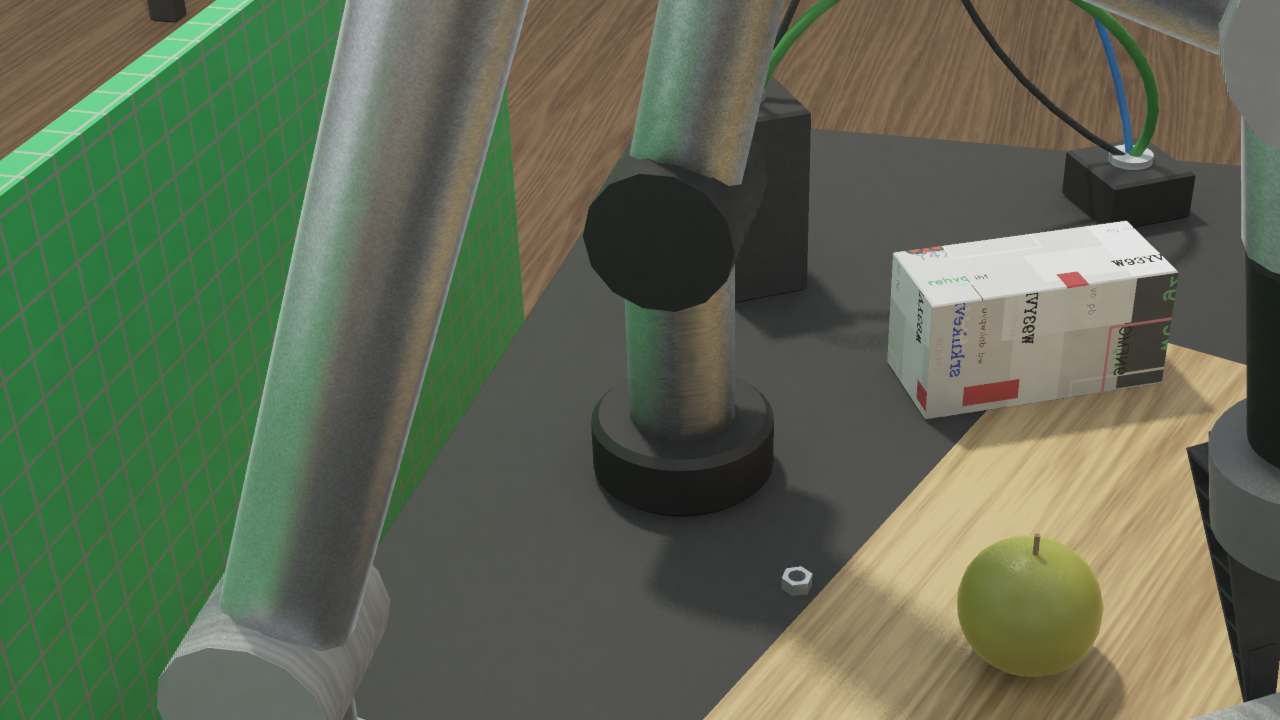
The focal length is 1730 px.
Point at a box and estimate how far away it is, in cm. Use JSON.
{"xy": [1029, 318], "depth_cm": 91.3}
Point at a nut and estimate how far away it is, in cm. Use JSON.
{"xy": [796, 576], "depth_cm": 82.1}
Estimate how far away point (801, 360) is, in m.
0.990
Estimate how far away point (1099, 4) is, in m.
0.447
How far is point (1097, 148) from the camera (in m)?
1.137
